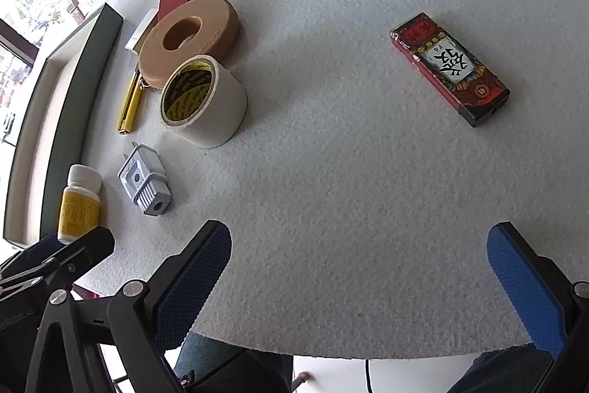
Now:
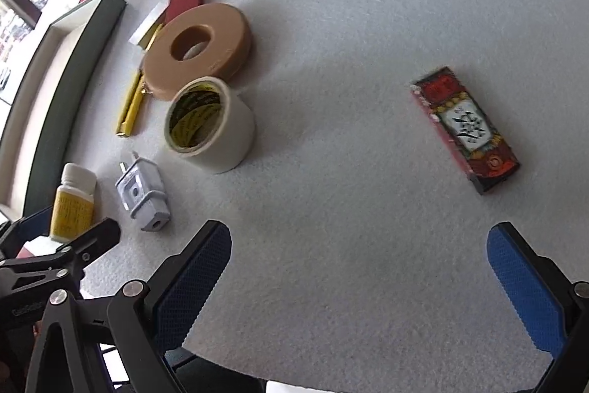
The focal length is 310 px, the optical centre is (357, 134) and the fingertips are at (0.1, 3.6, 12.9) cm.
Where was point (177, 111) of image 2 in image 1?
[171, 91]
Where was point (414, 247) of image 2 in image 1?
[412, 187]
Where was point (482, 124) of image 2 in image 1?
[464, 57]
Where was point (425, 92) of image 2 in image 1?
[404, 37]
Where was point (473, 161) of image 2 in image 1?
[459, 92]
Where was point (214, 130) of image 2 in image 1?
[207, 98]
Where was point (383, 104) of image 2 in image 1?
[366, 56]
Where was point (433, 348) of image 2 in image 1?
[446, 294]
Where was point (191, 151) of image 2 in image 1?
[185, 121]
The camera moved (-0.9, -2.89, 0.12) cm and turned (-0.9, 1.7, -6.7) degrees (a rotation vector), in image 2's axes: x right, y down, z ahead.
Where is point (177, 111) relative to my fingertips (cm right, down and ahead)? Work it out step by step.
In image 1: (171, 91)
Lens distortion: too large to triangulate
Depth ≈ 16.0 cm
Right of the camera ≈ -10.7 cm
Down from the camera ≈ -1.4 cm
From the fingertips = (right, down, depth) - fingertips = (-10.7, -1.4, 16.0) - (0.1, 3.6, 12.9) = (-10.8, -5.0, 3.1) cm
Would the fingertips close on that exact spot? no
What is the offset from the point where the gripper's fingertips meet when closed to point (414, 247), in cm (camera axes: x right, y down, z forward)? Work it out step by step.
In image 1: (412, 187)
Lens distortion: too large to triangulate
Depth ≈ 13.8 cm
Right of the camera ≈ 2.7 cm
Down from the camera ≈ 5.4 cm
From the fingertips = (right, down, depth) - fingertips = (2.7, 5.4, 13.8) - (0.1, 3.6, 12.9) = (2.6, 1.8, 0.9) cm
Would the fingertips close on that exact spot? no
